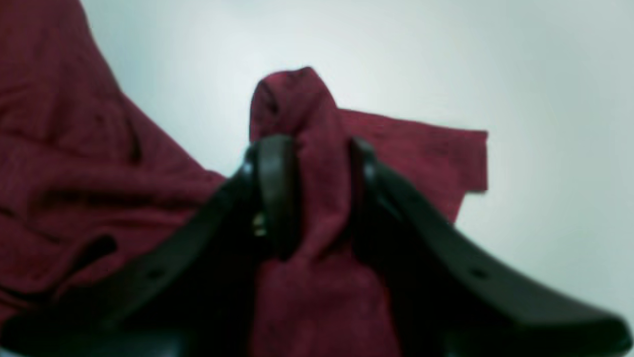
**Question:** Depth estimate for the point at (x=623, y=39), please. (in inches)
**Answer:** 5.2 inches.

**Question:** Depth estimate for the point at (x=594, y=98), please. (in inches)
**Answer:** 4.9 inches.

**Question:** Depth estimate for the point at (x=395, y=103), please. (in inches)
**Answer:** 4.9 inches.

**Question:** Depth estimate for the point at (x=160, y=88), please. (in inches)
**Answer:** 4.9 inches.

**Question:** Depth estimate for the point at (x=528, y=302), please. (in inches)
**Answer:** 1.8 inches.

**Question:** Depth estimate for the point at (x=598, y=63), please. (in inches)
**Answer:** 5.0 inches.

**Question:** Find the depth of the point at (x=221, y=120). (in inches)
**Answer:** 4.8 inches or so.

